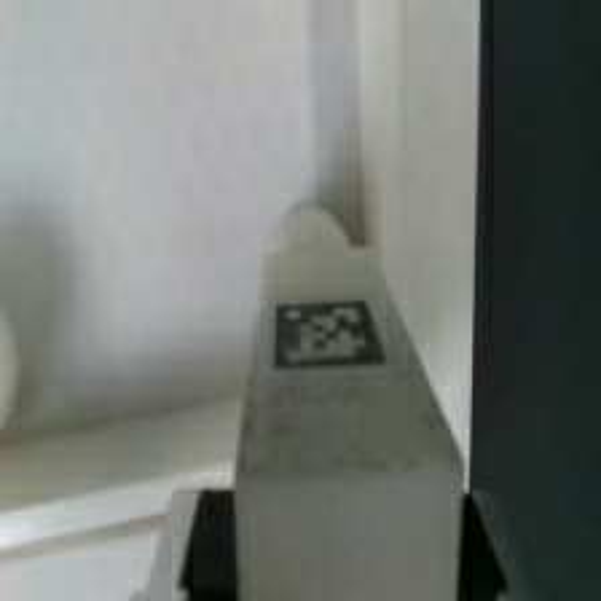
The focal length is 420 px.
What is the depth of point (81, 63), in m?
0.127
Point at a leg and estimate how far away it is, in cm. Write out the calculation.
Location: (334, 403)
Edge pixels: (245, 403), (438, 403)
Apparent size = 438 − 245 = 193 px
True size ≈ 3.2 cm
Distance = focal length × true size / apparent size = 420 × 3.2 / 193 = 7.0 cm
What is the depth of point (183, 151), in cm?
13.4
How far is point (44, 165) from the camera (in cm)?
13.1
